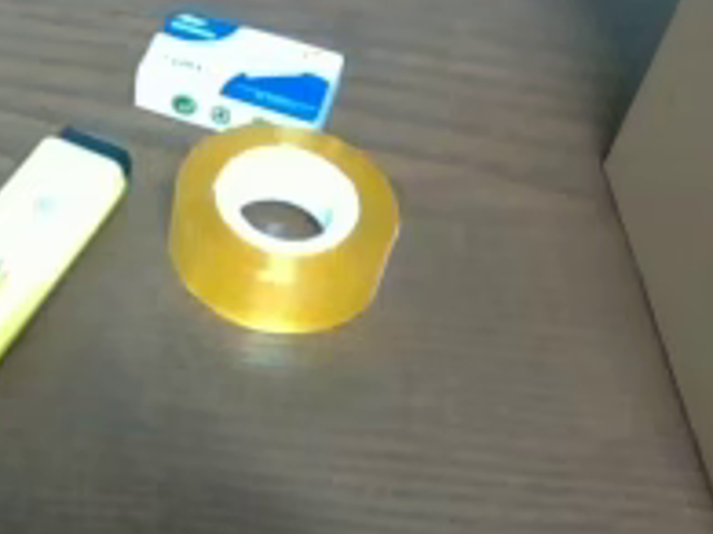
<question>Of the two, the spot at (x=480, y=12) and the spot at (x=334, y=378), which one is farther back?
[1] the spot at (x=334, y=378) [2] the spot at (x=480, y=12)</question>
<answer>2</answer>
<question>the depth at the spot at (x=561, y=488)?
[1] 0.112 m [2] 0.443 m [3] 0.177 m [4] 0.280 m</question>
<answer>4</answer>
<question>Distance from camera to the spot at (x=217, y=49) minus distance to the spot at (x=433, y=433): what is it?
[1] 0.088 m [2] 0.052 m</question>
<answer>2</answer>
